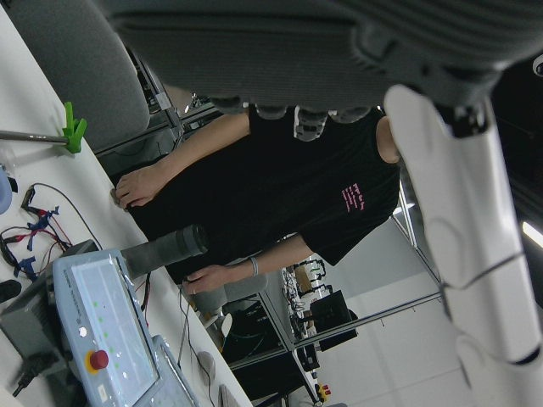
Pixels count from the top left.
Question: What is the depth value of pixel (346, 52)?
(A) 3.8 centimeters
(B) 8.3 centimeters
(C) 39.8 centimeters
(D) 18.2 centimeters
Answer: B

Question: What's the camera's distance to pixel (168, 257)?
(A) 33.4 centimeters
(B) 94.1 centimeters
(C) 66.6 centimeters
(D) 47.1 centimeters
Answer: B

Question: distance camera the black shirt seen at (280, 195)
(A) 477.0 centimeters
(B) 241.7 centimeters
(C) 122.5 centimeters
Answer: C

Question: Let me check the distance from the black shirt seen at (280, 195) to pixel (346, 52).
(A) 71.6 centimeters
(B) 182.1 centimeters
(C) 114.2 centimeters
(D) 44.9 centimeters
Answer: C

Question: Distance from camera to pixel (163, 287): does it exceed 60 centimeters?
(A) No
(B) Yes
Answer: B

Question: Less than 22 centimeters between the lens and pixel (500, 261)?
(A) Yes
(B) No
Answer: A

